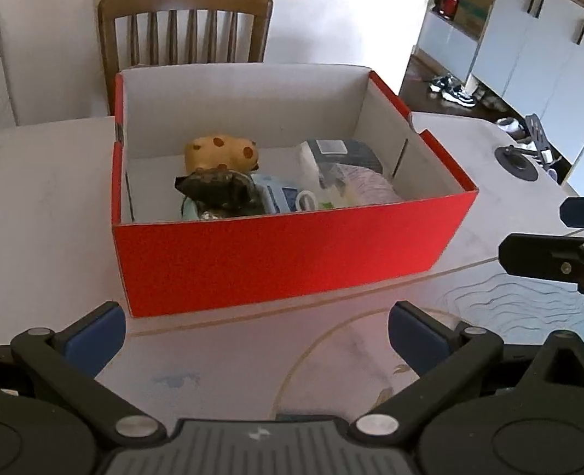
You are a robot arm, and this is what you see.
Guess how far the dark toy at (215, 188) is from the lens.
approx. 0.336 meters
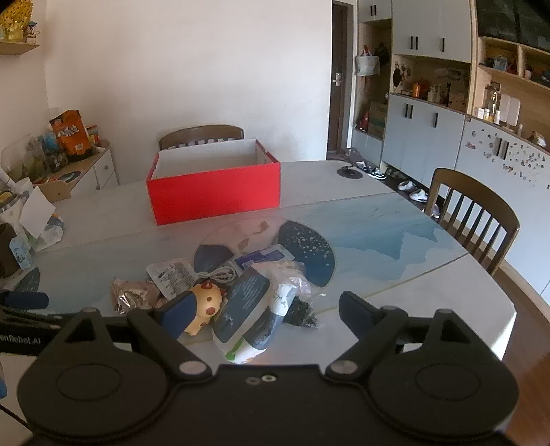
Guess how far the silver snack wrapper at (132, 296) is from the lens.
approx. 0.305 meters
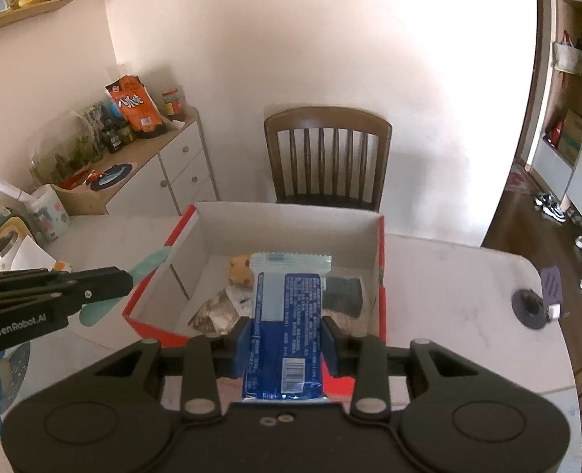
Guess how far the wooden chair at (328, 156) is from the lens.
approx. 1.090 meters
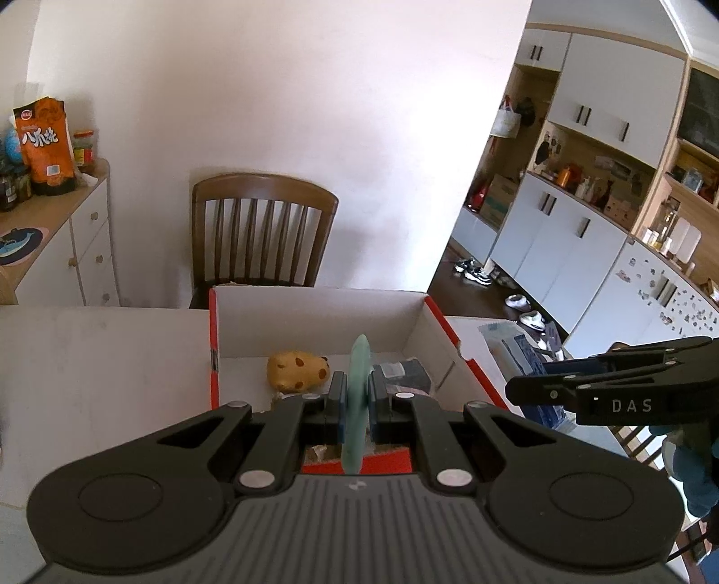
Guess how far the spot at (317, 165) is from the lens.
approx. 1.017 meters
